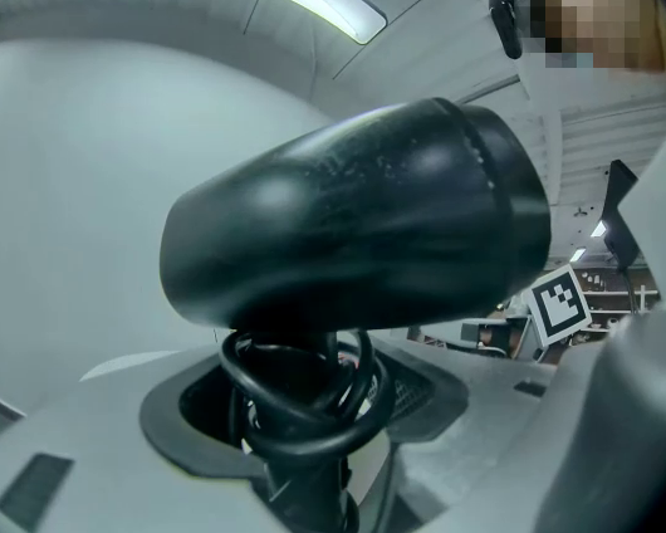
Operator: I'd like the distance from the camera to the spot at (259, 185). In inches, please. Number only.
Robot: 2.6
Operator: Measured from the camera, is the spot at (366, 96) farther than the spot at (221, 130)? Yes or no?
Robot: yes
Operator: Now determine: the spot at (316, 248) or the spot at (239, 141), which is farther from the camera?
Robot: spot at (239, 141)
Operator: Estimate depth: the spot at (391, 324). In inches, please. Number only.
Robot: 3.2
Operator: What distance is the spot at (182, 265) from the camera at in inches? Number only.
Robot: 3.0
